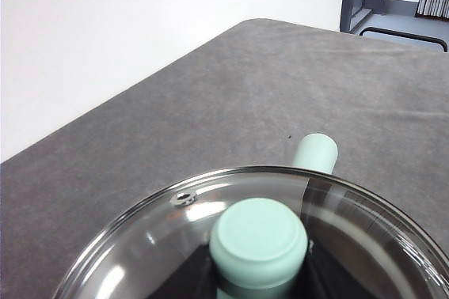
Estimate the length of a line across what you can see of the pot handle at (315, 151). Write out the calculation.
True size ≈ 3.1 cm
Opposite edges: (297, 147), (337, 156)
Size in the image = √((337 - 297)² + (156 - 147)²) = 41 px
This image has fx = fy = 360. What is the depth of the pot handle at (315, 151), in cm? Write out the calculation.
Distance from the camera = focal length × true size / size in the image = 360 × 3.1 / 41 = 27.2 cm
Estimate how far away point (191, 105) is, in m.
0.54
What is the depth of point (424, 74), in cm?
60.0
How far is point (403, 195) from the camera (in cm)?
39.5
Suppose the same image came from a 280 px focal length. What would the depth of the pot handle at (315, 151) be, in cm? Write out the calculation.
Distance from the camera = focal length × true size / size in the image = 280 × 3.1 / 41 = 21.2 cm
